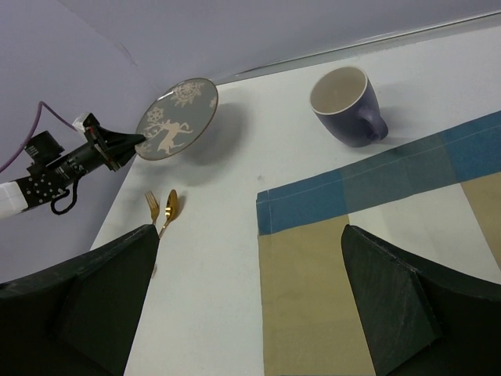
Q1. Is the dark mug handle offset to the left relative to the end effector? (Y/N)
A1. N

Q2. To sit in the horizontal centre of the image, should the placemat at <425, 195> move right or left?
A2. left

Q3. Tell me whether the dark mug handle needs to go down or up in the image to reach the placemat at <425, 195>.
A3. down

